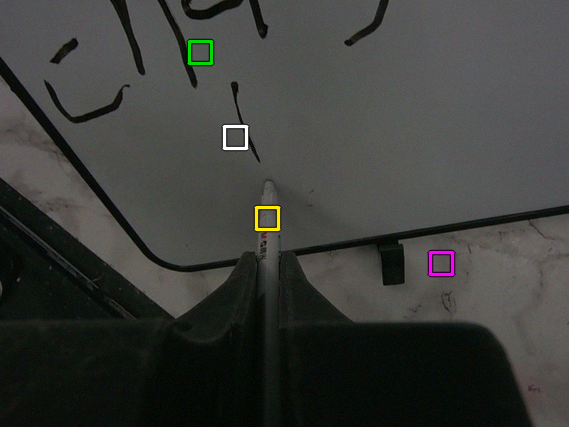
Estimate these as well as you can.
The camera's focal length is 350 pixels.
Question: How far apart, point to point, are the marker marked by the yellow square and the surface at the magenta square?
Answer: 12.8 cm

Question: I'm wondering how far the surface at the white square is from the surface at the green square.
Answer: 4.1 cm

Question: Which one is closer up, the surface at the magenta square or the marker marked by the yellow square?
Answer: The marker marked by the yellow square

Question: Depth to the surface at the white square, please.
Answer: 17.1 cm

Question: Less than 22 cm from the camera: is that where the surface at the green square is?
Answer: Yes

